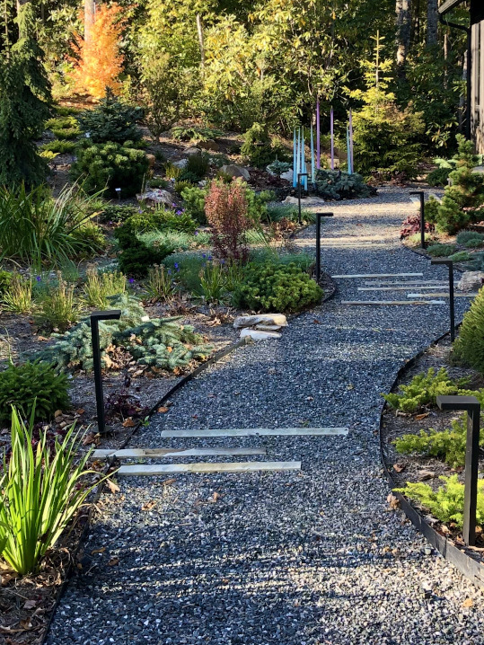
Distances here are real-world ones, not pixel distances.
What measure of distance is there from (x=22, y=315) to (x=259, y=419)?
7.84ft

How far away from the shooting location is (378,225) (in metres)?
10.4

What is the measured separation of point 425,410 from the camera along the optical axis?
15.5 ft

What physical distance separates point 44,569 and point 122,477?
2.91 feet

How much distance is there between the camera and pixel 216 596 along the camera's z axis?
3.18 m

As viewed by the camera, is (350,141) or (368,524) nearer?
(368,524)

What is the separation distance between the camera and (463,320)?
17.0 feet

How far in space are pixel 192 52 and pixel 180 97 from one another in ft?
4.29

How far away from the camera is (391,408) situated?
4833 millimetres

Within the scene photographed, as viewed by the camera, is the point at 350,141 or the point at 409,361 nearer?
the point at 409,361

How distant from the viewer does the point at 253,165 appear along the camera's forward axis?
13320 millimetres

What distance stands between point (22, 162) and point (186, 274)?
2.26 m

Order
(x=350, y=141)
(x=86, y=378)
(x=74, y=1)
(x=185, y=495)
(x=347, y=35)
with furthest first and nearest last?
(x=74, y=1) → (x=347, y=35) → (x=350, y=141) → (x=86, y=378) → (x=185, y=495)

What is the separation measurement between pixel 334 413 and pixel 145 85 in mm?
10974

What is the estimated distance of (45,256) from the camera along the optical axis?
7.64 m

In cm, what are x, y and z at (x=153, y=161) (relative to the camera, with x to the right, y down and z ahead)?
(-122, -223, 1219)

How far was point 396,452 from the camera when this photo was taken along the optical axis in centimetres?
431

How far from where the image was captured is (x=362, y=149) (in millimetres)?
14458

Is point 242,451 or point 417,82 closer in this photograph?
point 242,451

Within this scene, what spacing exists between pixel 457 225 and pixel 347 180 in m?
3.56

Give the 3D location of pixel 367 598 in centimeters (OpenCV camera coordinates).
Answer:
(43, 93, 312)

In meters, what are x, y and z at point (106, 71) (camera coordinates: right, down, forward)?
(-2.15, -3.98, 13.89)

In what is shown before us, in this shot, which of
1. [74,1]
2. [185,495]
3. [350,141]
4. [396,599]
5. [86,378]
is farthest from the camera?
[74,1]
